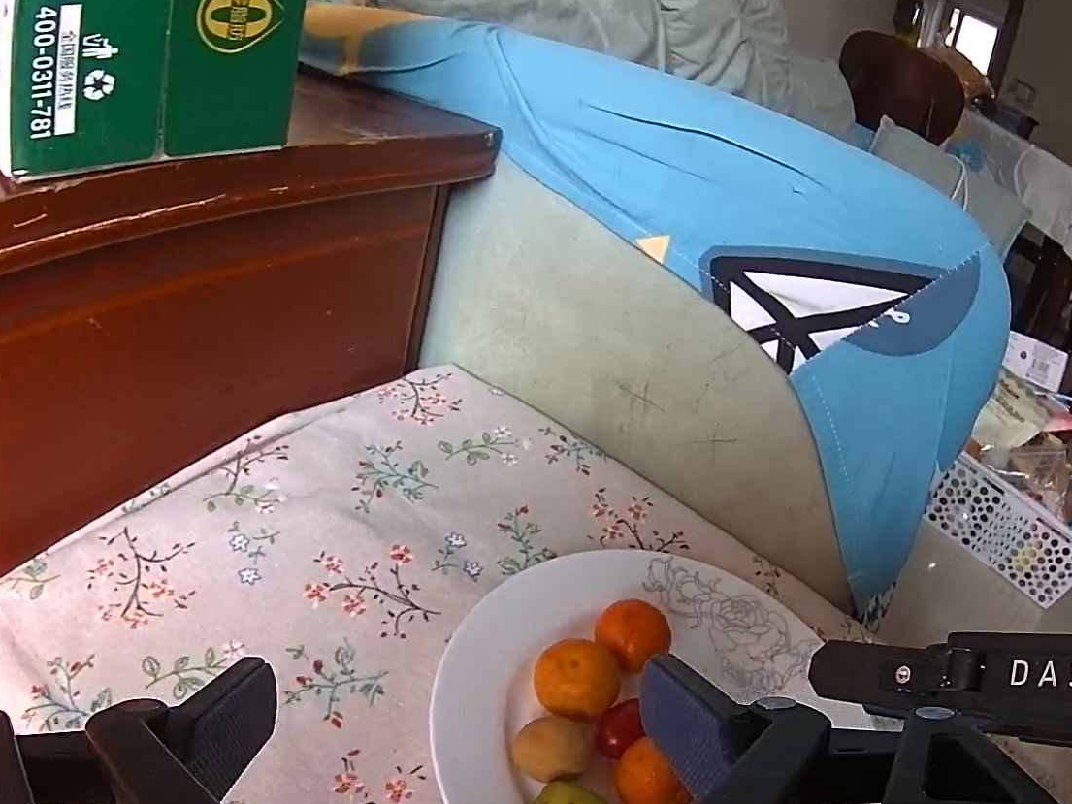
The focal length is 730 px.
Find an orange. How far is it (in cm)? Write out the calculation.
Position in the image: (574, 674)
Endpoints: (533, 670), (619, 688)
Apparent span = sqrt((619 - 533)^2 + (688 - 670)^2) = 88 px
True span: about 3.4 cm
Distance from the camera = focal length * true span / apparent span = 730 * 3.4 / 88 = 28.2 cm
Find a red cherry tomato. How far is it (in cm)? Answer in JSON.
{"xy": [617, 727], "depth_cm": 26.4}
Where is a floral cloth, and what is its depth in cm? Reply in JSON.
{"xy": [332, 548], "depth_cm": 33.5}
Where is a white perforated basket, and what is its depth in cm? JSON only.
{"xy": [984, 512], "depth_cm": 98.4}
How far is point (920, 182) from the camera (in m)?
0.271
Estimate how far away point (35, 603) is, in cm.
27.3
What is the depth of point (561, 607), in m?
0.319
